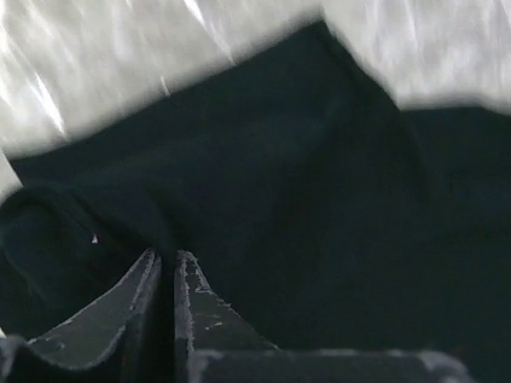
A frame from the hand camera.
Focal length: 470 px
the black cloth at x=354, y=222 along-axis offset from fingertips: 6.6 centimetres
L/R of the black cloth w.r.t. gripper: right
